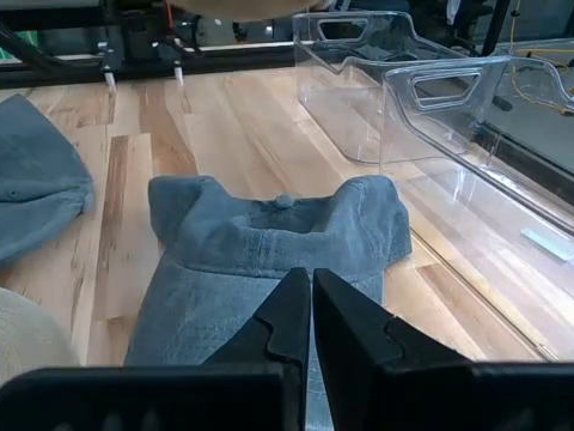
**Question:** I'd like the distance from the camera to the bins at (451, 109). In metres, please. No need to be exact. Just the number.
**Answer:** 0.39

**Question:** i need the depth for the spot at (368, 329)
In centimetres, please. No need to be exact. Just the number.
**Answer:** 7

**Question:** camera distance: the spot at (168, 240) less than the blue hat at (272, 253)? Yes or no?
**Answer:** no

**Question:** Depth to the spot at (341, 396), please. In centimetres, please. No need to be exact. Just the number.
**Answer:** 8

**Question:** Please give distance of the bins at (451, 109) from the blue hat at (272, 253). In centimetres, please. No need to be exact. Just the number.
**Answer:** 28

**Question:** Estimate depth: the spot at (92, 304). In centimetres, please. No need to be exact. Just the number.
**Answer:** 26

